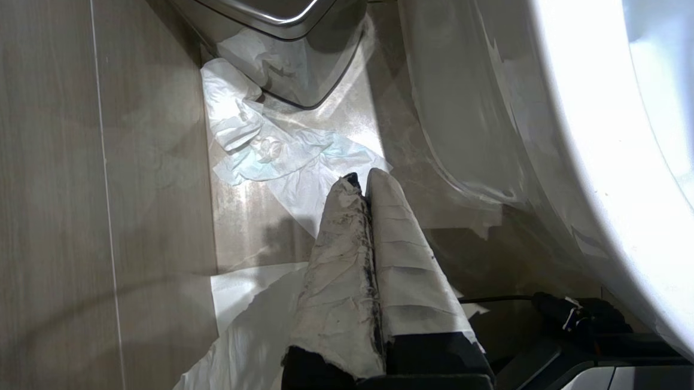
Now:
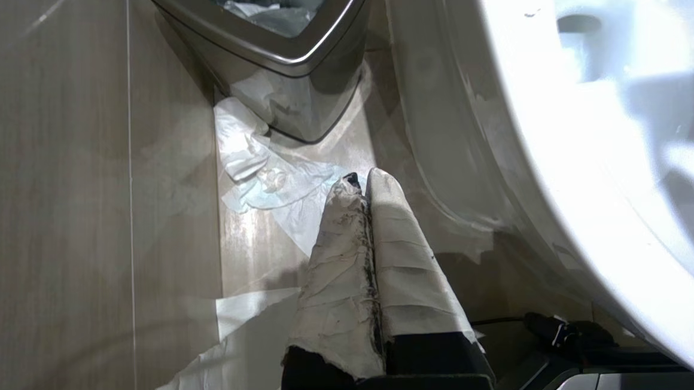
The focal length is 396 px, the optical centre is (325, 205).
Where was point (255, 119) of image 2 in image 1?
[247, 83]
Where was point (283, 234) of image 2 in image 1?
[279, 207]
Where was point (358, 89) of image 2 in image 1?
[359, 47]
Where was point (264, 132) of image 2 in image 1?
[257, 97]
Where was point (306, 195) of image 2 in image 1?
[303, 166]
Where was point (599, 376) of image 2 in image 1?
[615, 370]
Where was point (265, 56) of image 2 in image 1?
[253, 16]
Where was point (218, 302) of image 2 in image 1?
[212, 279]
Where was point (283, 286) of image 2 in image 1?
[281, 261]
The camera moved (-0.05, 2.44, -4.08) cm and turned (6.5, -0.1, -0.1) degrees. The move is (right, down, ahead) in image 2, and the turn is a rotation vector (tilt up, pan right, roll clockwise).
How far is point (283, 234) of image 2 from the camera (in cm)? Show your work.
Match in image 1: (279, 207)
Lens distortion: small
With the camera's turn undone = (279, 207) rotated by (-6.5, 0.1, 0.1) degrees = (279, 252)
Parallax in y = 252 − 234 = 18 px
Pixels from centre = 252 − 205 = 47 px
Depth = (focal length × move down − pixels from centre × move ahead) / parallax = (396 × 2.44 − 47 × (-4.08)) / 18 = (966.24 − (-191.76)) / 18 = 1158 / 18 = 64.3 cm
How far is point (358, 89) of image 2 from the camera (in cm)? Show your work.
Match in image 1: (359, 47)
Lens distortion: small
With the camera's turn undone = (359, 47) rotated by (-6.5, 0.1, 0.1) degrees = (359, 97)
Parallax in y = 97 − 89 = 8 px, too small to triangulate
Estimated depth ≈ 69.3 cm
